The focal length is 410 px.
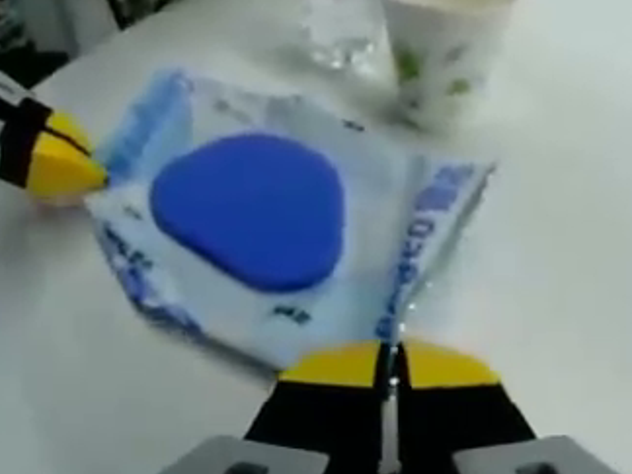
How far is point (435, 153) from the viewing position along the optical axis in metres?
0.215

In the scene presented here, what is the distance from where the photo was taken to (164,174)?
0.217 meters

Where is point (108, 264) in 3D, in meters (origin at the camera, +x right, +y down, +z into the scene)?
(-0.117, 0.020, 0.212)

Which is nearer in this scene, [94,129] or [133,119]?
[133,119]

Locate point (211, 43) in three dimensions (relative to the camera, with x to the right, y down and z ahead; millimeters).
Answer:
(-101, -171, 341)

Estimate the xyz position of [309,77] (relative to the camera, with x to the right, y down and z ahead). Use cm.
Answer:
(-0.7, -11.3, 27.9)

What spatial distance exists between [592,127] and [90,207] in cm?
29.9

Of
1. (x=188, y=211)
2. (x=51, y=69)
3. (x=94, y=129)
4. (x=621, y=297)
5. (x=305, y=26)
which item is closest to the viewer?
(x=621, y=297)

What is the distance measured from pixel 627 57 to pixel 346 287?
0.290 m

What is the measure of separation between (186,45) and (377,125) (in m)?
0.227

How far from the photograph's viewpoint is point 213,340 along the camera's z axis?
16.7 centimetres

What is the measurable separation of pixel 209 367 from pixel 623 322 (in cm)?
17.7

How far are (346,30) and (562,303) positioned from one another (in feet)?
0.701

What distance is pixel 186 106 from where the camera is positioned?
0.238 meters

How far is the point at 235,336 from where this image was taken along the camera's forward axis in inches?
6.37

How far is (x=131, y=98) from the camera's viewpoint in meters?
0.309

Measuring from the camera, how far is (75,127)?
212 millimetres

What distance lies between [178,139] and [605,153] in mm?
251

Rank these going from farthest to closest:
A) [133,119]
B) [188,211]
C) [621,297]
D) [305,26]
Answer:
[305,26] > [133,119] > [188,211] > [621,297]

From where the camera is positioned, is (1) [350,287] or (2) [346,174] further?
(2) [346,174]

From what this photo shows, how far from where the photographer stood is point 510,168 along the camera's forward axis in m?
0.200

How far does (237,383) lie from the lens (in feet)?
0.536

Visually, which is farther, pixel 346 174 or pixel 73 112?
pixel 73 112
